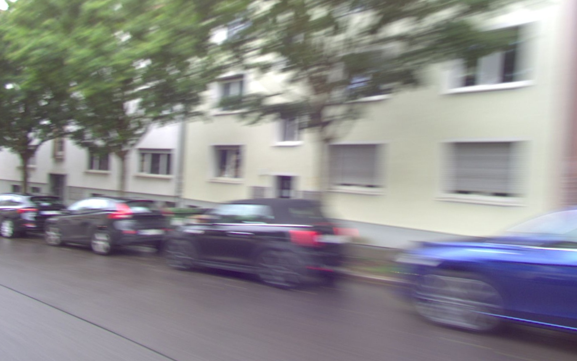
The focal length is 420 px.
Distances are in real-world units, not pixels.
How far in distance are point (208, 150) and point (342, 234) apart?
11886 millimetres

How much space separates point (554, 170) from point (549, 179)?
229mm

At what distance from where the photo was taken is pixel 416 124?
470 inches

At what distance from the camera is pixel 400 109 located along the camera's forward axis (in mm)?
12257

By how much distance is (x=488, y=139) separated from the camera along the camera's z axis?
35.0 feet

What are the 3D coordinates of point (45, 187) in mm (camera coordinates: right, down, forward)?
(-14423, 419, 24711)

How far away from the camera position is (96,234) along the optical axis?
398 inches

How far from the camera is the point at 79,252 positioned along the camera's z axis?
10422 mm

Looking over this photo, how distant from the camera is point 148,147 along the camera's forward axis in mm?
20543

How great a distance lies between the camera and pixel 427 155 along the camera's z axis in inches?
460

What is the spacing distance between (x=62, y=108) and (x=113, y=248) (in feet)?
29.9

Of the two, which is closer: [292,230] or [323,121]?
[292,230]

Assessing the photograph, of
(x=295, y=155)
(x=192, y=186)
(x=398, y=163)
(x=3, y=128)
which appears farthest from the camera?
(x=3, y=128)

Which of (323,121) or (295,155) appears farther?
(295,155)

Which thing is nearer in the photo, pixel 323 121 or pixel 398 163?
pixel 323 121

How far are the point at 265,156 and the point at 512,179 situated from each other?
27.4 feet

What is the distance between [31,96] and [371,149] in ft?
43.0

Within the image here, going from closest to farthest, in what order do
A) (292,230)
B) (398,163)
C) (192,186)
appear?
1. (292,230)
2. (398,163)
3. (192,186)

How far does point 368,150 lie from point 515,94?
14.1 feet

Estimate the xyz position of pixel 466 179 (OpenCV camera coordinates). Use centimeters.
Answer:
(472, -3, 1122)

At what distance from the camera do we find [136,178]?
68.8 ft

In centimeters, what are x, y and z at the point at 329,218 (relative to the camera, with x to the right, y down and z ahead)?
(70, 64, 723)

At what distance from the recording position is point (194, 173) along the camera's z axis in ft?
61.0
